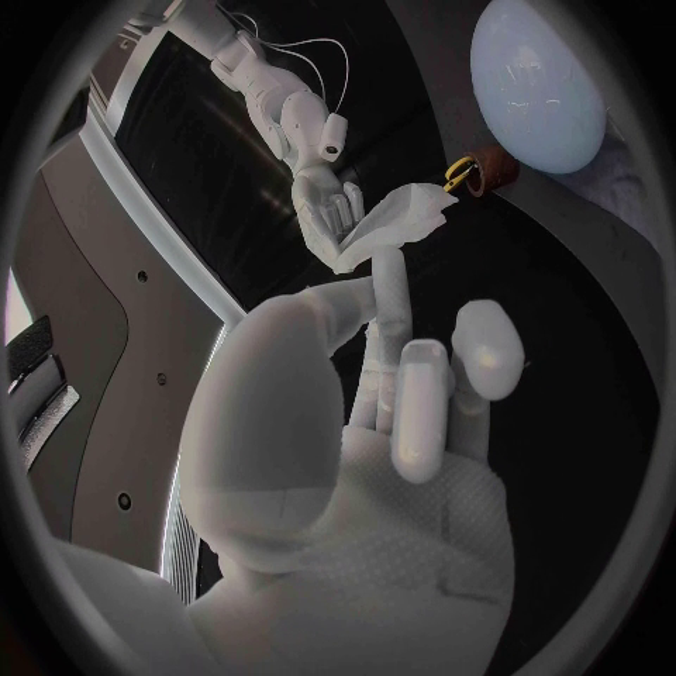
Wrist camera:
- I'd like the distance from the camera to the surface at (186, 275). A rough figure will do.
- Roughly 111 cm
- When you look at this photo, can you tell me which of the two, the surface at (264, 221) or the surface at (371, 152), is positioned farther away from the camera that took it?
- The surface at (264, 221)
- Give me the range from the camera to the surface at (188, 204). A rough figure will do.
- Roughly 99 cm
